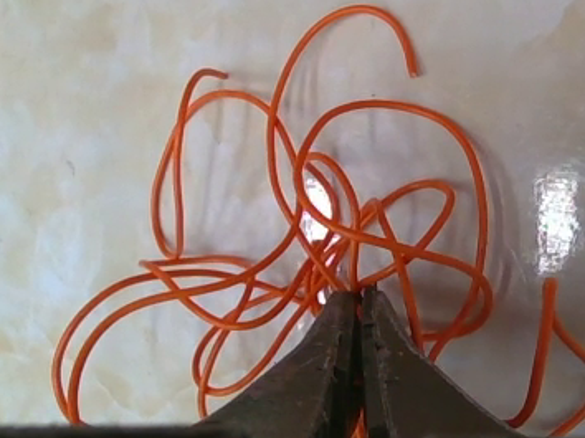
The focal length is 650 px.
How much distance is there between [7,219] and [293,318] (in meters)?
0.120

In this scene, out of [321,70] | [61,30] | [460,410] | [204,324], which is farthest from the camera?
[61,30]

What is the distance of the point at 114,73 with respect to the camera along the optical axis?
0.676 feet

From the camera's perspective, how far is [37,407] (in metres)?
0.229

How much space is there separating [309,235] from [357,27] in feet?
0.176

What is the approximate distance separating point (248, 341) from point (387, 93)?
0.252 ft

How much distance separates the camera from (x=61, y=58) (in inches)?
8.65

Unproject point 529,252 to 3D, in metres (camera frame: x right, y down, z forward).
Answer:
(0.052, 0.007, 0.137)

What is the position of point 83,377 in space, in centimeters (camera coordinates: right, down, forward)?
(-6.6, 5.1, 21.6)

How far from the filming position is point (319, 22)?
6.51 inches

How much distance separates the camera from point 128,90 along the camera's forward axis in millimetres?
203

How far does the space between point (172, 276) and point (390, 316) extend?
88mm

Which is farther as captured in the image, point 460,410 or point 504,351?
point 504,351

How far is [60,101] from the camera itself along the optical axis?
0.722ft

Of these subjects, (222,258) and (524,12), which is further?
(222,258)

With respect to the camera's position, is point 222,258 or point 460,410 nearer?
point 460,410

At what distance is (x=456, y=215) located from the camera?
0.478 feet

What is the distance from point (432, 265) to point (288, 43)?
0.069m

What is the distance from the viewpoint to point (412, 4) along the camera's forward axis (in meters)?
0.151

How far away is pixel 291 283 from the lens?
0.560ft

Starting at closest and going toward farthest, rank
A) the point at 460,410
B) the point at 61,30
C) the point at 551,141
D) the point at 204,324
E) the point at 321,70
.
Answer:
1. the point at 460,410
2. the point at 551,141
3. the point at 321,70
4. the point at 204,324
5. the point at 61,30

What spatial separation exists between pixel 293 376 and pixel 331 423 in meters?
0.018

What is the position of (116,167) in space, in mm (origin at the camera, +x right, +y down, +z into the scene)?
(-53, -16, 206)
